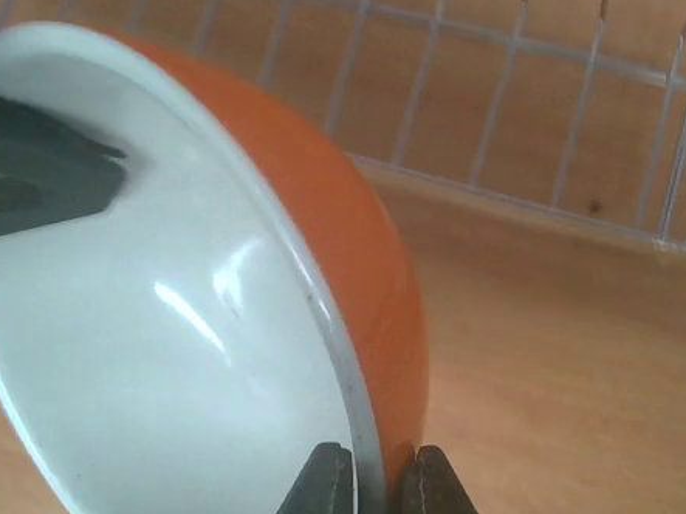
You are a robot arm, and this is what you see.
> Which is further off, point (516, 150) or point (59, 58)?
Point (516, 150)
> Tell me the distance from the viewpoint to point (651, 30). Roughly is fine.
Around 25 cm
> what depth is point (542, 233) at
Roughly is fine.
Around 24 cm
